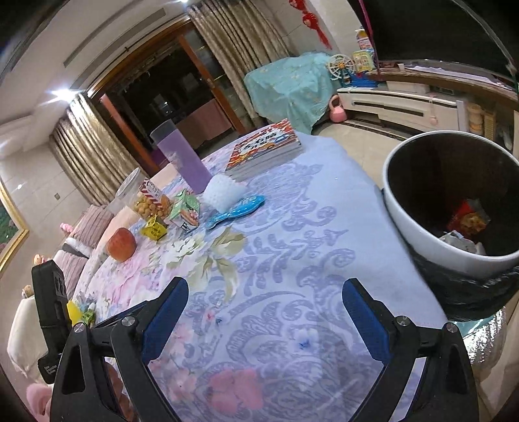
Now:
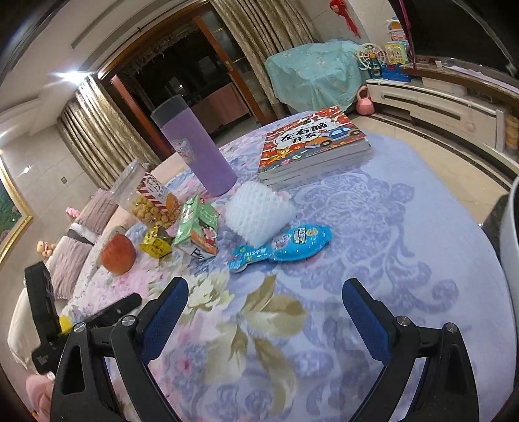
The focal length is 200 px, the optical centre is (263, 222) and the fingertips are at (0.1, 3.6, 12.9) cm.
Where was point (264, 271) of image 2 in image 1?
[225, 225]
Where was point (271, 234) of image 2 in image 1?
[230, 204]
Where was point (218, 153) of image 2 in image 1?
[200, 163]
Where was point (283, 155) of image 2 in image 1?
[243, 158]
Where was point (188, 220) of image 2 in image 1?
[178, 205]
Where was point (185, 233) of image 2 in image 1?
[177, 211]
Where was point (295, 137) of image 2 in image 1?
[253, 145]
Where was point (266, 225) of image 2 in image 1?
[228, 200]
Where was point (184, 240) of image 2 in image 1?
[176, 215]
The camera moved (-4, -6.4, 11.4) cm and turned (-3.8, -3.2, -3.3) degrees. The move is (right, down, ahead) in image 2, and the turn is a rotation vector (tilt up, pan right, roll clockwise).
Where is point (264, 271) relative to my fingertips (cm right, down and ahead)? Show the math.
Same point in image 1: (225, 225)
Lens distortion: small
With the camera's turn undone = (225, 225) rotated by (3.8, 3.2, 3.3) degrees = (237, 210)
Disparity in y = 210 − 271 = -61 px
Pixels from centre = 210 − 222 = -12 px
Depth = (focal length × move down − pixels from centre × move ahead) ÷ disparity = (200 × (-6.4) − (-12) × 11.4) ÷ (-61) = (-1280 − (-136.8)) ÷ (-61) = -1143.2 ÷ (-61) = 18.7 cm
Right of the camera = (x − centre x) × depth ÷ focal length = (264 − 263) × 18.7 ÷ 200 = 0.1 cm
Down from the camera = (y − centre y) × depth ÷ focal length = (271 − 222) × 18.7 ÷ 200 = 4.6 cm
From the fingertips = (right, down, depth) − fingertips = (0.1, 4.6, 18.7) − (0.1, 3.6, 12.9) = (0.0, 1.0, 5.8) cm
Between the fingers? no
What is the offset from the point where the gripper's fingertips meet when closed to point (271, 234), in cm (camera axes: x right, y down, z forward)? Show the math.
Same point in image 1: (230, 204)
Lens distortion: small
With the camera's turn undone = (230, 204) rotated by (3.8, 3.2, 3.3) degrees = (243, 189)
Disparity in y = 189 − 234 = -45 px
Pixels from centre = 189 − 222 = -33 px
Depth = (focal length × move down − pixels from centre × move ahead) ÷ disparity = (200 × (-6.4) − (-33) × 11.4) ÷ (-45) = (-1280 − (-376.2)) ÷ (-45) = -903.8 ÷ (-45) = 20.1 cm
Right of the camera = (x − centre x) × depth ÷ focal length = (271 − 263) × 20.1 ÷ 200 = 0.8 cm
Down from the camera = (y − centre y) × depth ÷ focal length = (234 − 222) × 20.1 ÷ 200 = 1.2 cm
From the fingertips = (right, down, depth) − fingertips = (0.8, 1.2, 20.1) − (0.1, 3.6, 12.9) = (0.7, -2.4, 7.2) cm
Between the fingers? no
